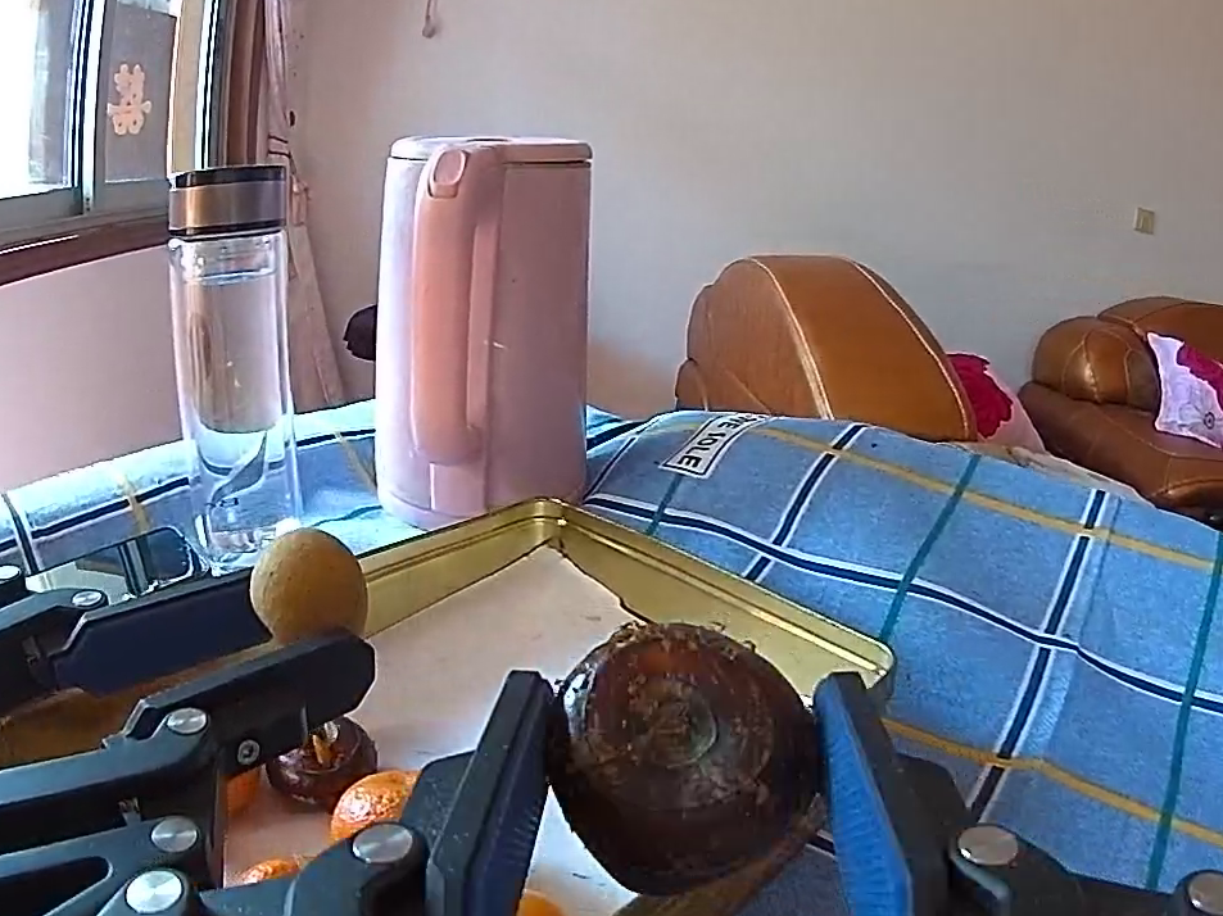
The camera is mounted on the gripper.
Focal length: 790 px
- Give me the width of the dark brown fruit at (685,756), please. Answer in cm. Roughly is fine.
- Best guess: 4cm.
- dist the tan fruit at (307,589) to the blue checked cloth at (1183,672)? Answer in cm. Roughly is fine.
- Roughly 36cm.
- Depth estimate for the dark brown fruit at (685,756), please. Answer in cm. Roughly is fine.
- Depth: 11cm.
